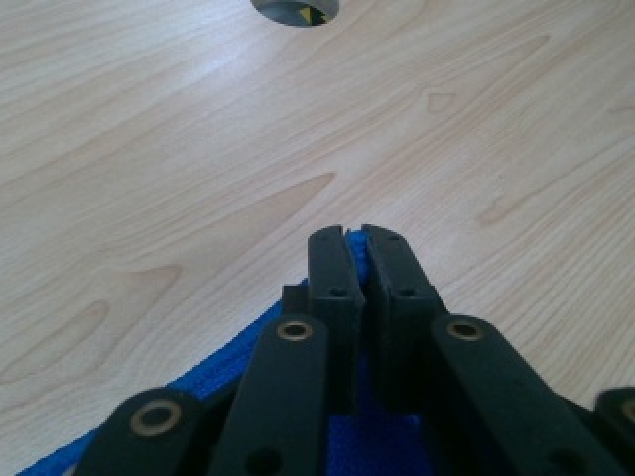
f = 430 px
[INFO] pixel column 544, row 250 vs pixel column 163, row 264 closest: pixel column 163, row 264
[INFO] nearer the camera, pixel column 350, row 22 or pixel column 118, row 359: pixel column 118, row 359
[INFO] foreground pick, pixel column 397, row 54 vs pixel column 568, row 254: pixel column 568, row 254
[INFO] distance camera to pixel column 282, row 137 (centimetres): 18.4
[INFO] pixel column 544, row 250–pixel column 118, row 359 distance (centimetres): 16.3
